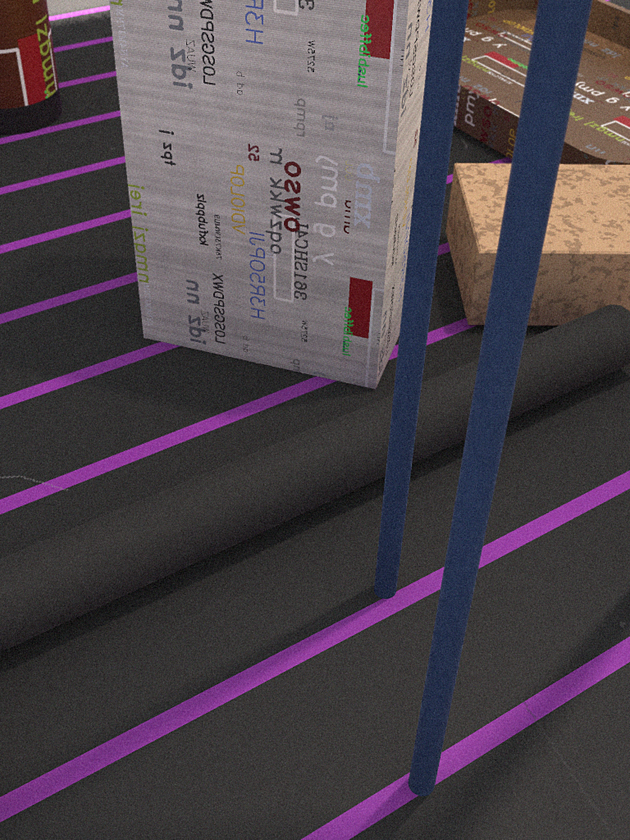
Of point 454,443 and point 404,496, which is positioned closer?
point 404,496

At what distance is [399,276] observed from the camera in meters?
0.386

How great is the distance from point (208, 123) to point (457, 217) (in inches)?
5.64

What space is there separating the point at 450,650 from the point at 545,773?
0.235 ft

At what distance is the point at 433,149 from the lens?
218 mm

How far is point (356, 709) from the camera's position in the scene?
28.7cm

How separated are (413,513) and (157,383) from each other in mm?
115

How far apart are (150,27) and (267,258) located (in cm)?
8.7

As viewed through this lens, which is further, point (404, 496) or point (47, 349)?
point (47, 349)

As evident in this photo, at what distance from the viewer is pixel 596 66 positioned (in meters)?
0.624

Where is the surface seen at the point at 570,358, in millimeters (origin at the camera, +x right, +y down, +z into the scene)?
(94, -22, 375)

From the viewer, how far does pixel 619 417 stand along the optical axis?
0.385 metres

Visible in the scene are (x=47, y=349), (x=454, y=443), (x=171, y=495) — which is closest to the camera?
(x=171, y=495)

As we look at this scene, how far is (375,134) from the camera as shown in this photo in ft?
1.069

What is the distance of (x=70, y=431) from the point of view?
37.1 cm

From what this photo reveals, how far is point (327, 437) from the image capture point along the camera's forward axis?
13.14 inches

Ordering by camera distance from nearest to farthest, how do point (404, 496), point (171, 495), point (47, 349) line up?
point (404, 496), point (171, 495), point (47, 349)

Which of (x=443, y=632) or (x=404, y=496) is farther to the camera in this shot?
(x=404, y=496)

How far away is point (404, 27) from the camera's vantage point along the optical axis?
30.1 cm

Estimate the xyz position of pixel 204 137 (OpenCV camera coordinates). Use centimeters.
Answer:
(-3.7, -9.6, 34.6)

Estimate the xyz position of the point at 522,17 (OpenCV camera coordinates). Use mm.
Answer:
(139, -269, 684)

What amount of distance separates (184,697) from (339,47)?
0.198 meters

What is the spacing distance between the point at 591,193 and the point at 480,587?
0.654ft
